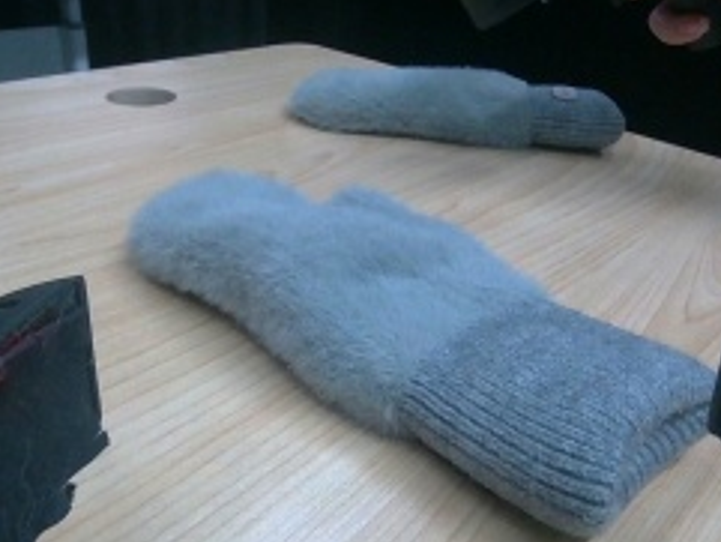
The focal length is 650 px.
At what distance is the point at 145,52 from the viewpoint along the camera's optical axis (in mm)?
1208

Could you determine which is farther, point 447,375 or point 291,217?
point 291,217

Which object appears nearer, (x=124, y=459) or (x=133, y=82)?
(x=124, y=459)

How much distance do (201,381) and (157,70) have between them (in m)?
0.412

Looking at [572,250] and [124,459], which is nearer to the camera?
[124,459]

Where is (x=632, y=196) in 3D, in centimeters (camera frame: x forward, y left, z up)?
(38.9, -16.1, 4.4)

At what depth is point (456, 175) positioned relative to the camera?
392mm

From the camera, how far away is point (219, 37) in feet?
4.072

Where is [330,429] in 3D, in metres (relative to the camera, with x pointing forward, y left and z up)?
(0.195, 0.009, -0.048)

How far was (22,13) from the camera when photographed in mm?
1094

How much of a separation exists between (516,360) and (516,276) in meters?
0.071

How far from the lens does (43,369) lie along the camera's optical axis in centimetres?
7.4

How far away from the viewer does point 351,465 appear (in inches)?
7.22

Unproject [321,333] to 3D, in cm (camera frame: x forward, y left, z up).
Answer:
(20.6, 1.3, -2.0)

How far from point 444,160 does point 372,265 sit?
8.04 inches

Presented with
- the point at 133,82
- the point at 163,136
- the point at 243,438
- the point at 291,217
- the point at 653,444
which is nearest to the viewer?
the point at 653,444

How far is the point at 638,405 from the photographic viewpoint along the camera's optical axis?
0.163 m

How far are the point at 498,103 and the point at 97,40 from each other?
0.973m

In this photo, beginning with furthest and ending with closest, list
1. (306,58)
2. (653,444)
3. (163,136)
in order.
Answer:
(306,58), (163,136), (653,444)

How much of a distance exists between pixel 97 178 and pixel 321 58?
0.345 metres

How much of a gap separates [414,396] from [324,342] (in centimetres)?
3.6

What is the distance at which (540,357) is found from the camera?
18.1 cm

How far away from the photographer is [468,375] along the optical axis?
7.11 inches
